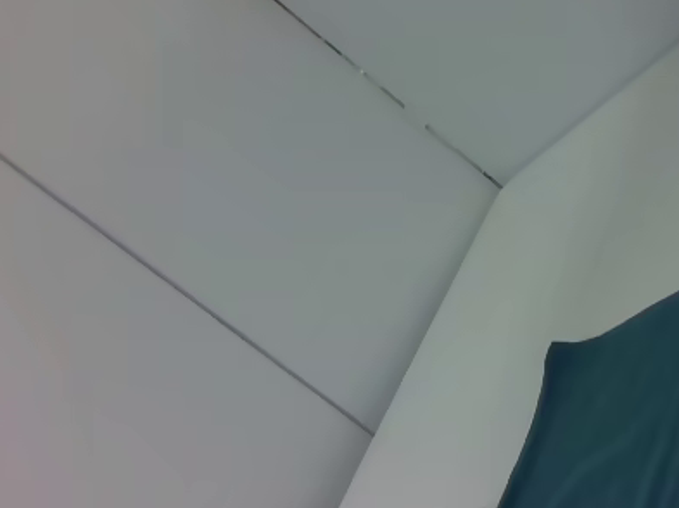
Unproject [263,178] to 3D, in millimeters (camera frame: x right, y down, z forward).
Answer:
(-86, -85, 1192)

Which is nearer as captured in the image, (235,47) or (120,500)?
(120,500)

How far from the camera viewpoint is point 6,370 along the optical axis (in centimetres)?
103.0

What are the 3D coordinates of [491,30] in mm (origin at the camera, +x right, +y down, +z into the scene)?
(173, -256, 1182)

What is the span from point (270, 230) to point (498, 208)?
1.010ft

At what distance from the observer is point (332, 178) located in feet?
4.024

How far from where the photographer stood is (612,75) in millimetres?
1161

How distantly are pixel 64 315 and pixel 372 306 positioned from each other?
0.337 m

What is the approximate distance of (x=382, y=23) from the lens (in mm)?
1232

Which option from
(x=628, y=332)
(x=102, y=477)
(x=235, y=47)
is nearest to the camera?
(x=628, y=332)

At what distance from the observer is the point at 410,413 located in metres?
1.083

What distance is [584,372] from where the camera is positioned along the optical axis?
0.749m

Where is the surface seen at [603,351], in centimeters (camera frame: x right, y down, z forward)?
(19.0, 7.0, 74.2)

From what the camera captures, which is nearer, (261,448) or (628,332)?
(628,332)

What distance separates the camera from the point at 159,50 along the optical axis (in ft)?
3.888

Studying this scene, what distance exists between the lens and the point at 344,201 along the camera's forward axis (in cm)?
122.5

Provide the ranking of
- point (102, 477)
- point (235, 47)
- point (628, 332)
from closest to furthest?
point (628, 332)
point (102, 477)
point (235, 47)

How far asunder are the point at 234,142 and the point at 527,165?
14.62 inches

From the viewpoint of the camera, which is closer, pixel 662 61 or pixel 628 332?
pixel 628 332

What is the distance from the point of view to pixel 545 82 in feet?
3.947

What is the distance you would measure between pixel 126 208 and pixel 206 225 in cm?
8.5

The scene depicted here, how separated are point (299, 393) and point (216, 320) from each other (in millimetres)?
119

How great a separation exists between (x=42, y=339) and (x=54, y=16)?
35.1 centimetres
